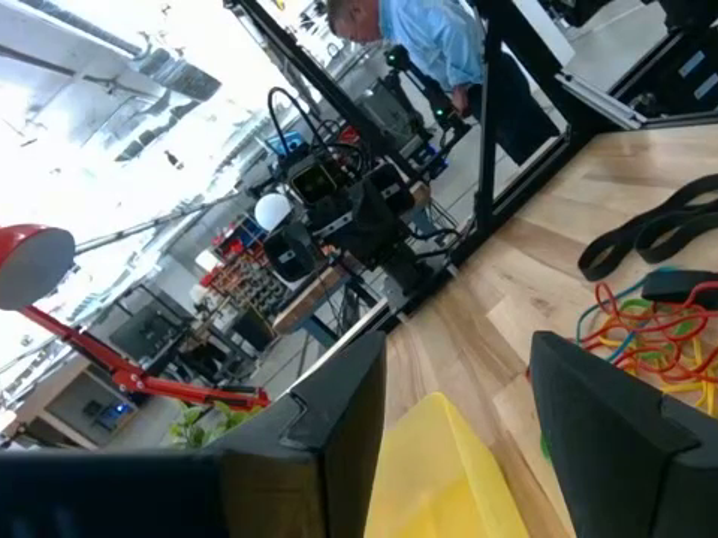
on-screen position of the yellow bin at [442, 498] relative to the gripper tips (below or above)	below
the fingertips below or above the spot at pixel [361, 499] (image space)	above
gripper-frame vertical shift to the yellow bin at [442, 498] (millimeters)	down 241
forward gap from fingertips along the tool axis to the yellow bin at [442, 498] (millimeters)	200
